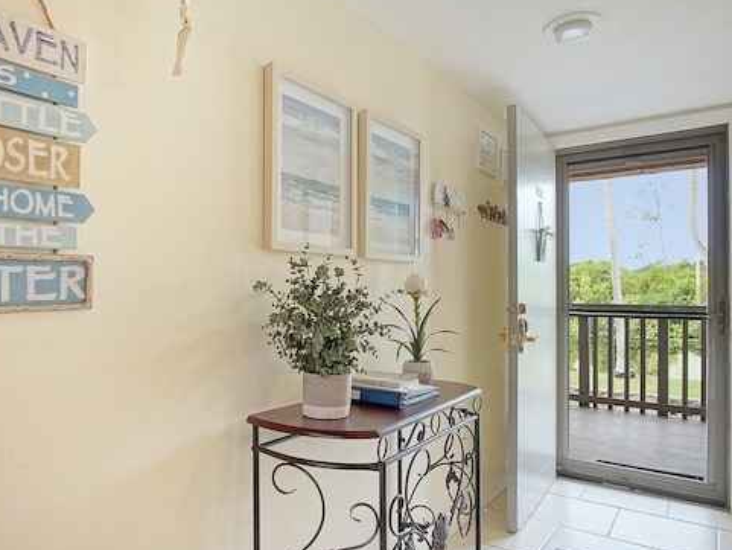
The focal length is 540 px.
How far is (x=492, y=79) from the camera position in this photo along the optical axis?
2656 mm

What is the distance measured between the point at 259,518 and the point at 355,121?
1.31m

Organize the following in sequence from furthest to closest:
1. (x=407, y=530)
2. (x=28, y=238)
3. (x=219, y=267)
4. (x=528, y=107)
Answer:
(x=528, y=107) > (x=407, y=530) > (x=219, y=267) > (x=28, y=238)

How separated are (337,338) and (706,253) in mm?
2717

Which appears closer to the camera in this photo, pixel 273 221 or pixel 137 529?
pixel 137 529

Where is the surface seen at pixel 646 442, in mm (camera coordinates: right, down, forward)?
(1841, 1111, 3730)

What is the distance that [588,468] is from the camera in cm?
345

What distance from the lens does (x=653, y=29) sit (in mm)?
2199

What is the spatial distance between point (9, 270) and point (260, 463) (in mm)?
868

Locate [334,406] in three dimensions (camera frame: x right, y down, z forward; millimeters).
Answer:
(-86, 343, 1407)

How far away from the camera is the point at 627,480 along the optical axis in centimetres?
333

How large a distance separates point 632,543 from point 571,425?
1.41 metres

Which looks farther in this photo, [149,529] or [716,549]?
[716,549]

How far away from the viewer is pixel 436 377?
8.18 feet

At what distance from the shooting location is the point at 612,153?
3.46m

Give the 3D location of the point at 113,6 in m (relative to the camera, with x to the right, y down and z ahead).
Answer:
(-0.55, -0.59, 1.16)

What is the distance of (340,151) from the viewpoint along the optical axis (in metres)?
1.83

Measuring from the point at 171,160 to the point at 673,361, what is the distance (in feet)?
12.0

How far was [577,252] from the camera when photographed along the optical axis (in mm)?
3635

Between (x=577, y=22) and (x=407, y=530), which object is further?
(x=577, y=22)

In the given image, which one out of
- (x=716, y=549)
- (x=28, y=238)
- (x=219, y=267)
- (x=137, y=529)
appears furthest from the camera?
(x=716, y=549)

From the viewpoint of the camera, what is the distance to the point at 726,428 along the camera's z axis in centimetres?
311

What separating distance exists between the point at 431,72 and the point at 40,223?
1.91 meters
